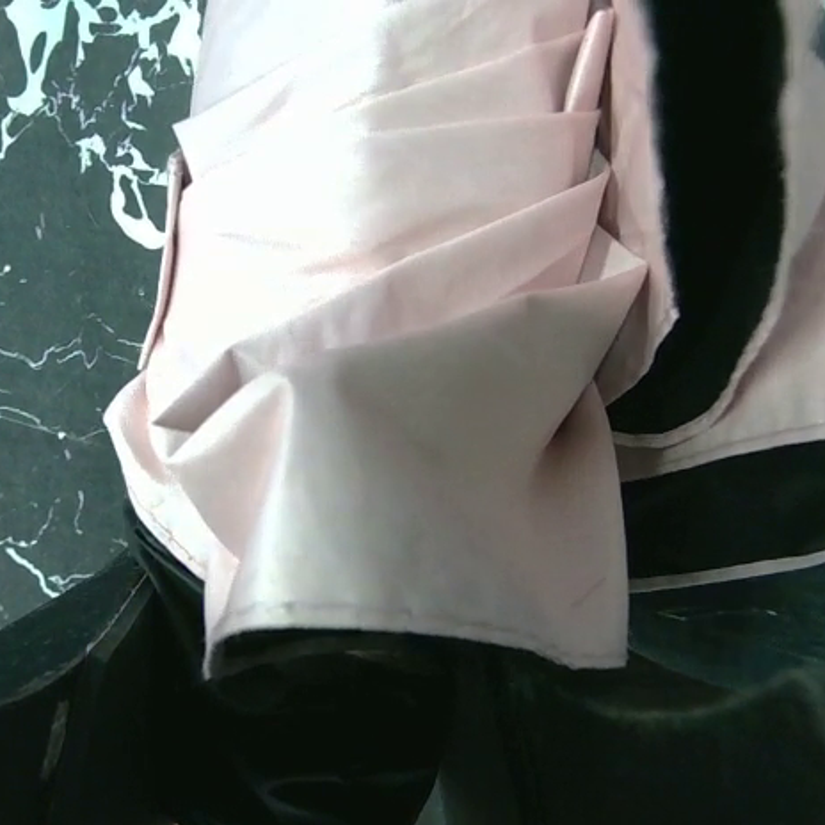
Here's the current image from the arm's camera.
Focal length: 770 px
Q1. Which way, and how far, should the hand shift sideways to be centered on the pink fabric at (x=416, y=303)? Use mm. A rough figure will do. Spell it out.
A1. Thirteen millimetres to the right.

